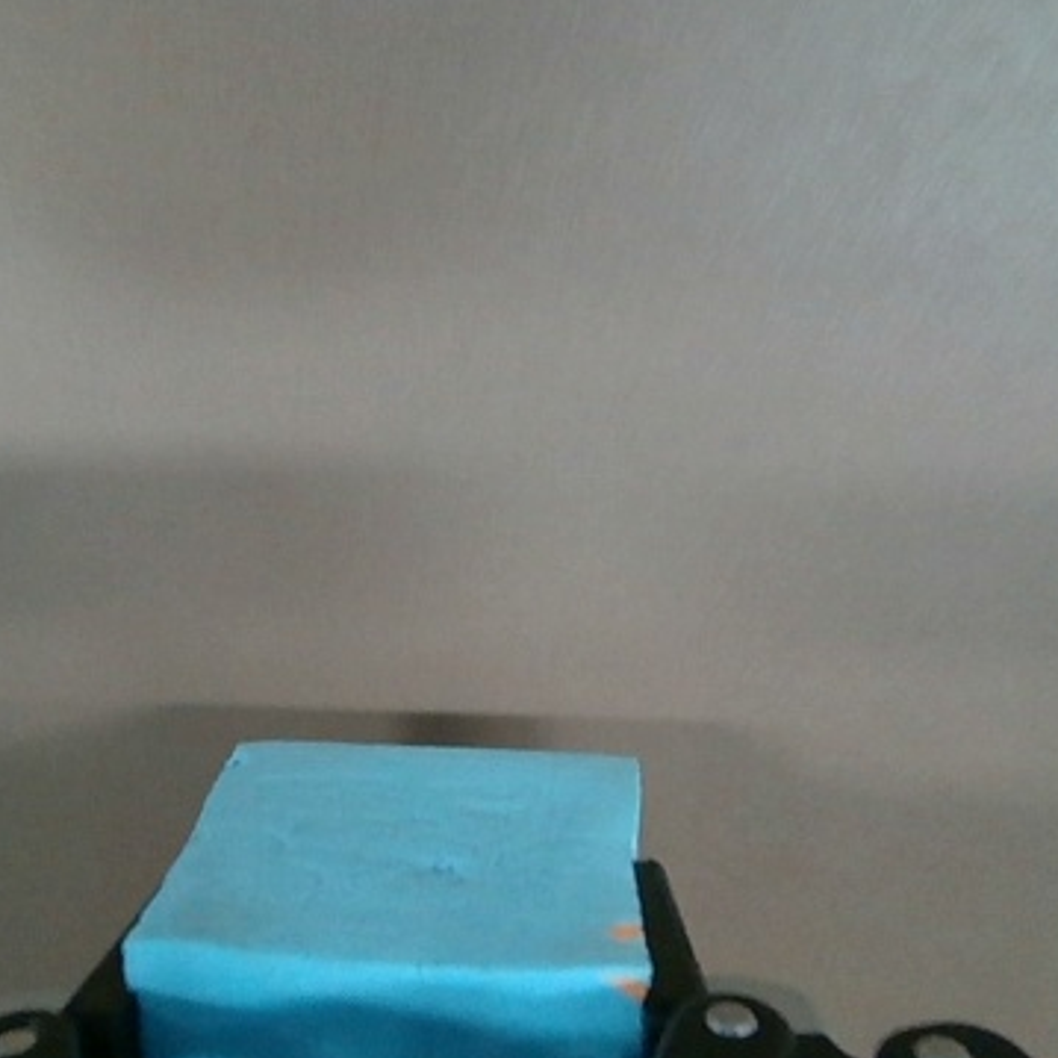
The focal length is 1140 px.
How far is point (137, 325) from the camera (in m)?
0.204
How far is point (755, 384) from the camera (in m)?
0.202
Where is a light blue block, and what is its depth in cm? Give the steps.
Location: (387, 953)
Edges: (125, 969), (646, 969)
Size in pixels = 646 - 125 = 521 px
Actual size: about 5.8 cm
Depth = focal length * actual size / size in pixels = 1140 * 5.8 / 521 = 12.7 cm
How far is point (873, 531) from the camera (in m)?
0.205
